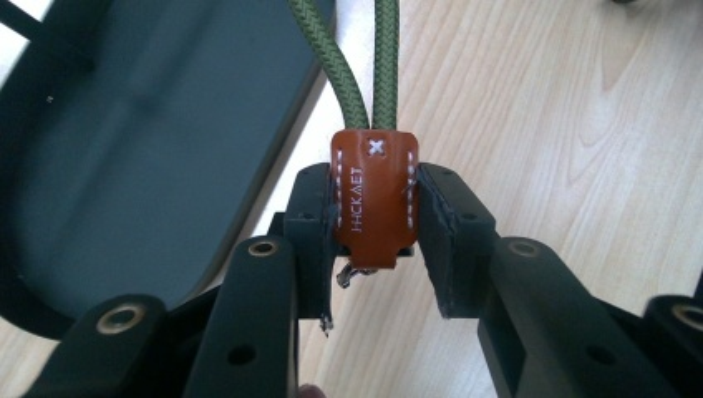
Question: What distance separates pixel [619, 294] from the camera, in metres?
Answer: 0.231 metres

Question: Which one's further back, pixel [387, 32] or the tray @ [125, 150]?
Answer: The tray @ [125, 150]

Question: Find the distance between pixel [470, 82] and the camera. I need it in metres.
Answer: 0.241 metres

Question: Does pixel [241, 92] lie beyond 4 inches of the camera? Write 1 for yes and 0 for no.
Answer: 1

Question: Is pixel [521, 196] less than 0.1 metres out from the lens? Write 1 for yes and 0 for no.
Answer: 0

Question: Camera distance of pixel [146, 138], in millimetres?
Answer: 234 millimetres

